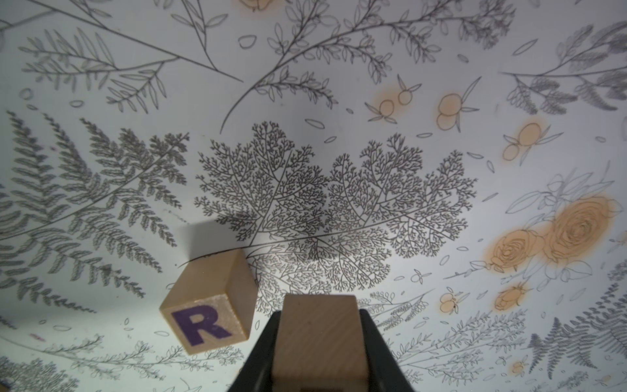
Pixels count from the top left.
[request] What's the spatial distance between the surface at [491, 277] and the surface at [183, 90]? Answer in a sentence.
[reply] That's roughly 0.195 m.
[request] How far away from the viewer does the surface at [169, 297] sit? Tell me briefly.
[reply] Depth: 0.094 m.
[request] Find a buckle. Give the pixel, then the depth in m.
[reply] The camera can't see the buckle from here.
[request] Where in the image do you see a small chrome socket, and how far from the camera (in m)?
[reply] I don't see any small chrome socket in this image.
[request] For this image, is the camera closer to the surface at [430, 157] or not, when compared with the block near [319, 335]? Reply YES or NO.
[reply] NO
